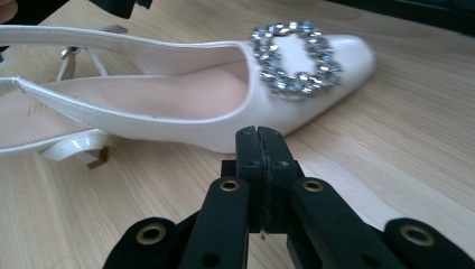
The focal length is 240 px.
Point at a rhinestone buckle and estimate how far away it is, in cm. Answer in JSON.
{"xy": [300, 85], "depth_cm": 12.7}
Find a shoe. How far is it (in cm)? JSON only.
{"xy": [213, 87], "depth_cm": 16.5}
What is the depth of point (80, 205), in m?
0.179
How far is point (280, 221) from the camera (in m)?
0.079
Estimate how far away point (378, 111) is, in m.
0.144
